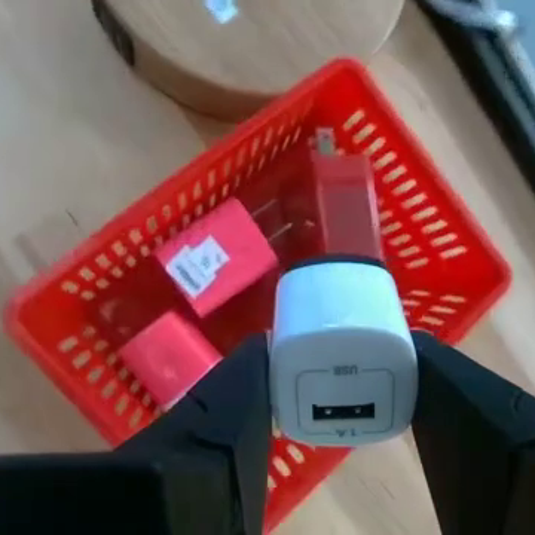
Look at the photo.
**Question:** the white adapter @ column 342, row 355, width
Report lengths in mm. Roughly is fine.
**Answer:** 27mm

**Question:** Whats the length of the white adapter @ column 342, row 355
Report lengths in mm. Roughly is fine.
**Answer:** 40mm

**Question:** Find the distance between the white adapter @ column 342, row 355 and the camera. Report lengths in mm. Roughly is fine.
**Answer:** 91mm

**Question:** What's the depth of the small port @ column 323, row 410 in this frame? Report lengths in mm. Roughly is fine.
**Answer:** 95mm

